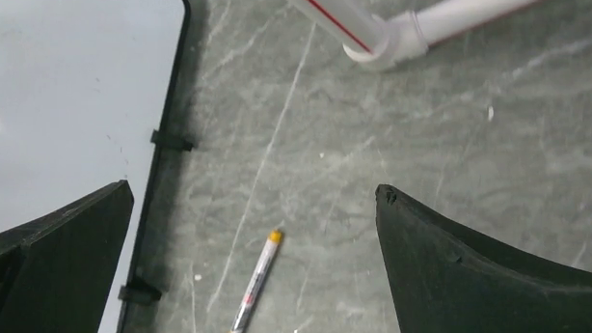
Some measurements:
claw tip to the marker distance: 22.1 cm
